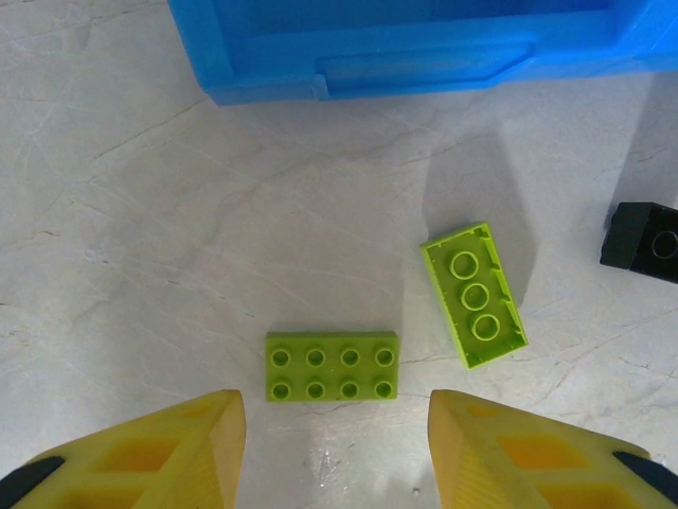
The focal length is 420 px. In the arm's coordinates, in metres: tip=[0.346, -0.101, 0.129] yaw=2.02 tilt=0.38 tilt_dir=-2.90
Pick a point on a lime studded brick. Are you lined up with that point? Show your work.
Lime studded brick: at (332, 366)
Where the gripper would land: (316, 310)
Error right in the image ≈ 0.007 m
Error up in the image ≈ -0.025 m
Image right, in the arm's axes = (cos(yaw), sin(yaw)) = (cos(2.02), sin(2.02)) = (-0.434, 0.901)
Image up, in the arm's axes = (-sin(yaw), cos(yaw)) = (-0.901, -0.434)
Move = error right × image right + error up × image up = 0.007 × (-0.434, 0.901) + (-0.025) × (-0.901, -0.434) = (0.019, 0.017) m
Target = tip + move = (0.346, -0.101) + (0.019, 0.017) = (0.365, -0.084) m
Length of the move = √(0.019² + 0.017²) = 0.025 m
Lined up (within 0.02 m)? 0.025 ≥ 0.02, so no
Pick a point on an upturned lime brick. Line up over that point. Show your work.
Upturned lime brick: at (475, 295)
Where the gripper would land: (316, 310)
Error right in the image ≈ 0.075 m
Error up in the image ≈ 0.007 m
Image right, in the arm's axes = (cos(yaw), sin(yaw)) = (cos(2.02), sin(2.02)) = (-0.434, 0.901)
Image up, in the arm's axes = (-sin(yaw), cos(yaw)) = (-0.901, -0.434)
Move = error right × image right + error up × image up = 0.075 × (-0.434, 0.901) + 0.007 × (-0.901, -0.434) = (-0.039, 0.065) m
Target = tip + move = (0.346, -0.101) + (-0.039, 0.065) = (0.307, -0.036) m
Length of the move = √((-0.039)² + 0.065²) = 0.076 m
Lined up before moving (within 0.02 m)? 0.076 ≥ 0.02, so no
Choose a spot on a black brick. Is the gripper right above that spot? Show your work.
Black brick: at (643, 241)
Where the gripper would land: (316, 310)
Error right in the image ≈ 0.146 m
Error up in the image ≈ 0.033 m
Image right, in the arm's axes = (cos(yaw), sin(yaw)) = (cos(2.02), sin(2.02)) = (-0.434, 0.901)
Image up, in the arm's axes = (-sin(yaw), cos(yaw)) = (-0.901, -0.434)
Move = error right × image right + error up × image up = 0.146 × (-0.434, 0.901) + 0.033 × (-0.901, -0.434) = (-0.093, 0.117) m
Target = tip + move = (0.346, -0.101) + (-0.093, 0.117) = (0.253, 0.016) m
Length of the move = √((-0.093)² + 0.117²) = 0.149 m
Lined up (within 0.02 m)? 0.149 ≥ 0.02, so no
